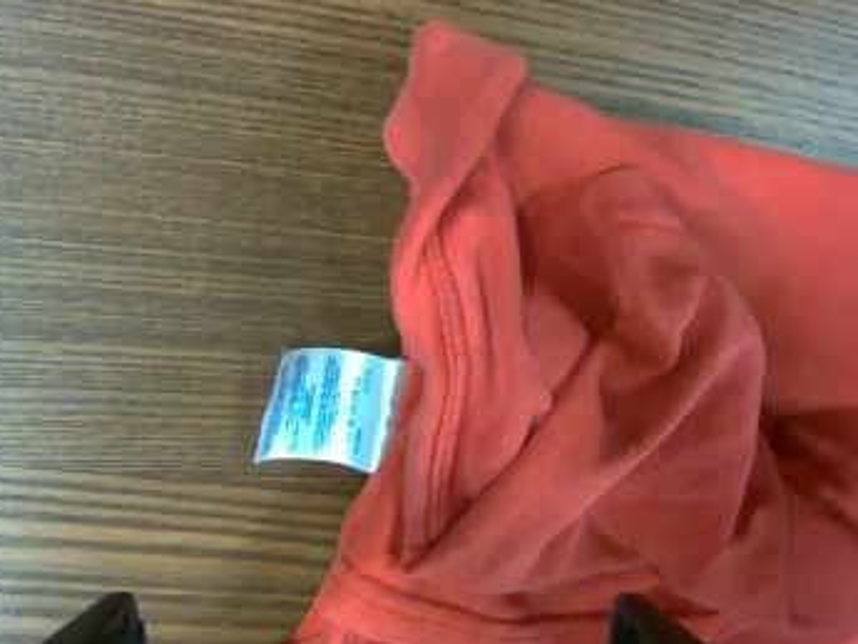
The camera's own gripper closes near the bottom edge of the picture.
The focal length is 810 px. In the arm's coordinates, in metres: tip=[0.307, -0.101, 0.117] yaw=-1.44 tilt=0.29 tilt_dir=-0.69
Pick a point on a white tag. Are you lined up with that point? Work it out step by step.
White tag: pixel (339, 386)
Going straight down, the gripper lands at: (275, 351)
Gap right in the image: about 0.016 m
Gap up in the image: about -0.009 m
Image right, in the arm's axes = (cos(yaw), sin(yaw)) = (cos(-1.44), sin(-1.44)) = (0.130, -0.991)
Image up, in the arm's axes = (-sin(yaw), cos(yaw)) = (0.991, 0.130)
Move = gap right * image right + gap up * image up = 0.016 * (0.130, -0.991) + (-0.009) * (0.991, 0.130) = (-0.007, -0.017) m
Target = tip + move = (0.307, -0.101) + (-0.007, -0.017) = (0.300, -0.118) m
Distance to move = sqrt((-0.007)^2 + (-0.017)^2) = 0.018 m
Lined up (within 0.02 m)? 0.018 < 0.02, so yes
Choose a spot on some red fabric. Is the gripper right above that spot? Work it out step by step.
Red fabric: pixel (787, 399)
Going straight down, the gripper lands at: (275, 351)
Gap right in the image: about 0.155 m
Gap up in the image: about -0.019 m
Image right, in the arm's axes = (cos(yaw), sin(yaw)) = (cos(-1.44), sin(-1.44)) = (0.130, -0.991)
Image up, in the arm's axes = (-sin(yaw), cos(yaw)) = (0.991, 0.130)
Move = gap right * image right + gap up * image up = 0.155 * (0.130, -0.991) + (-0.019) * (0.991, 0.130) = (0.001, -0.156) m
Target = tip + move = (0.307, -0.101) + (0.001, -0.156) = (0.308, -0.257) m
Distance to move = sqrt(0.001^2 + (-0.156)^2) = 0.156 m
Lined up (within 0.02 m)? 0.156 >= 0.02, so no
